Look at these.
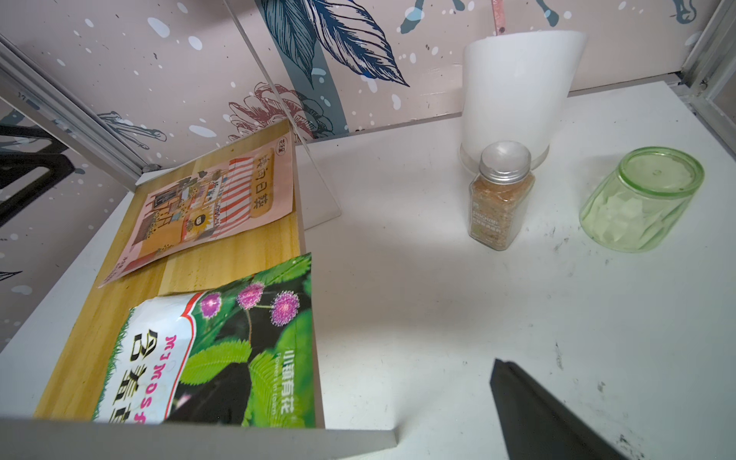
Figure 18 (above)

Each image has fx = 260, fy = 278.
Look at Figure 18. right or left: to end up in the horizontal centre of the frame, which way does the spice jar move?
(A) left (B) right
A
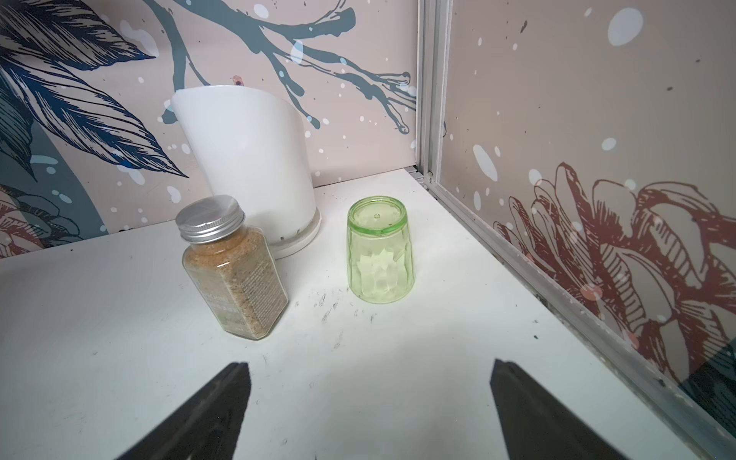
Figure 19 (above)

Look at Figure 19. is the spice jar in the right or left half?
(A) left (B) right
A
